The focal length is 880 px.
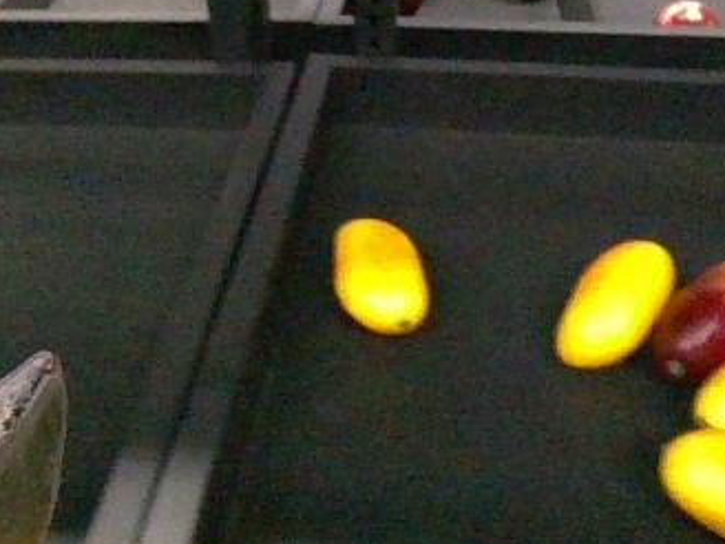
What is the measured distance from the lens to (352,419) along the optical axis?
24.36 inches

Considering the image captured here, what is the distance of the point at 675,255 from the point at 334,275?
287 millimetres

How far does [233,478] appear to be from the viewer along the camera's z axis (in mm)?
567

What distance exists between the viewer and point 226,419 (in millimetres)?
541

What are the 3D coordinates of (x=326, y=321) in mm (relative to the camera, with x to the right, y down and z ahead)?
(-29, 38, 691)

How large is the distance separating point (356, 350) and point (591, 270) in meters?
0.187

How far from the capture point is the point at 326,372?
0.651m

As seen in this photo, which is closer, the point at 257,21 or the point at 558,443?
the point at 558,443

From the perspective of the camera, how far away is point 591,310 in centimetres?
63.3

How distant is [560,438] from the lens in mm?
604

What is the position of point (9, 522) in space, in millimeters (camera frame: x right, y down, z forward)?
(-34, 24, 86)

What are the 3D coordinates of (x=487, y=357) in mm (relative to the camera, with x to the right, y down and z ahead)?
(93, 62, 665)

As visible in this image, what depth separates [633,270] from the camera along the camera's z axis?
0.653 m

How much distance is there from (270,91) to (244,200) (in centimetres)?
18.9

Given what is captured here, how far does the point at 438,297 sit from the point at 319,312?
97 mm

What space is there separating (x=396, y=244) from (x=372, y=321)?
7.4cm

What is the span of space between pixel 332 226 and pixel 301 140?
8.3 cm

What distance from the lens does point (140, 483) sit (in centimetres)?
49.3

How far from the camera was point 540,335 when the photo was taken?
68.0cm
